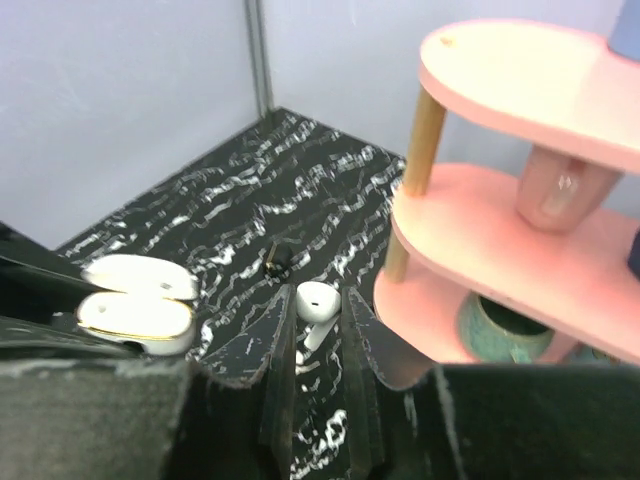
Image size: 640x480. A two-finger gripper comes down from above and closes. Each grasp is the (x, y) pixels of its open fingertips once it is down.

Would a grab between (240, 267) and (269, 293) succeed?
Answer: No

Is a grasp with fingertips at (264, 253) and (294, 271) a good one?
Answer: Yes

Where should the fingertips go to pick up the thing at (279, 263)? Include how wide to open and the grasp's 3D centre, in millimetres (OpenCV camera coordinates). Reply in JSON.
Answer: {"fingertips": [[259, 278], [296, 246]], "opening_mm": 86, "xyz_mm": [-72, 28, 625]}

